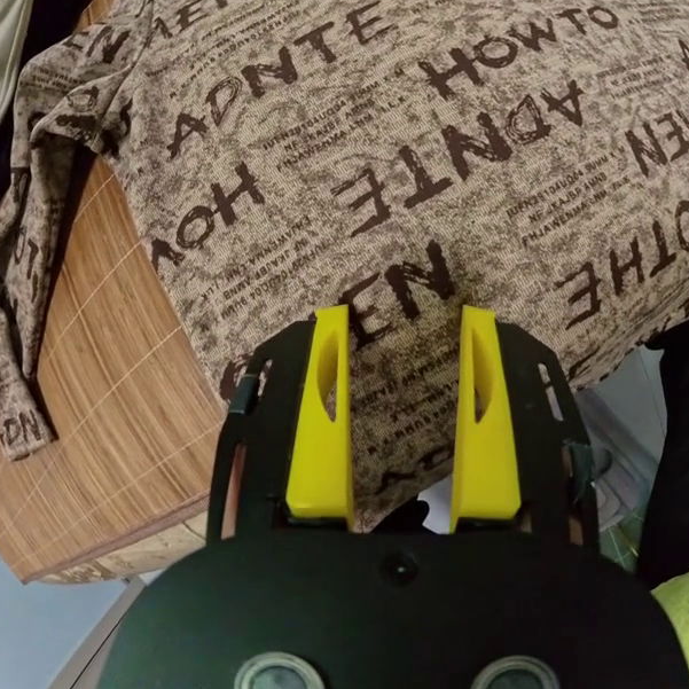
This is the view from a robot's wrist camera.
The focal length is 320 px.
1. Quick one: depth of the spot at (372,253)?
9.8 in.
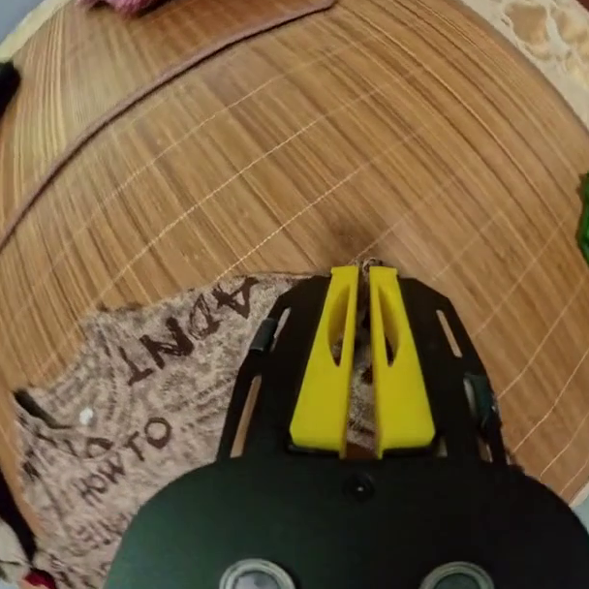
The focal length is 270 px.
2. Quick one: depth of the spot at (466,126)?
11.9 in.
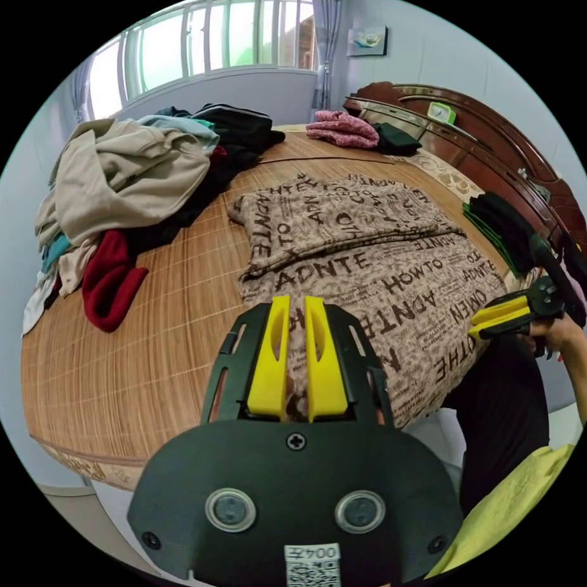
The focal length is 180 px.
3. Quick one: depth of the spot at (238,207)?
19.1 in.
